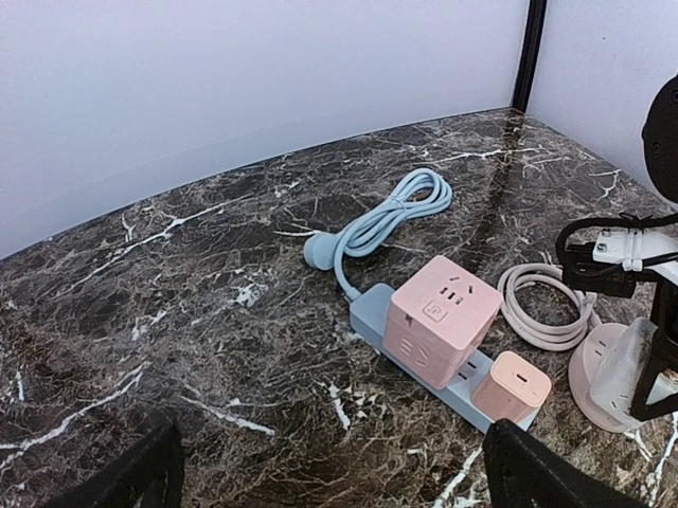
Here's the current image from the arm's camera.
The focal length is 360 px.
So how far is the small pink adapter at (511, 386) from point (283, 383) (centimeters)? Leave out the unit. 17
Can you see whether the blue power strip at (368, 313) or the pink cube socket at (440, 319) is farther from the camera? blue power strip
Depth reading at point (548, 165) (centimeters)? Leave out the unit. 53
Estimate the camera's range to point (573, 213). Use centimeters. Leave out the unit. 44
Measure the straight-line distance from the blue power strip at (368, 313) to the pink cube socket at (440, 319). Use centimeters. Leave out the unit. 9
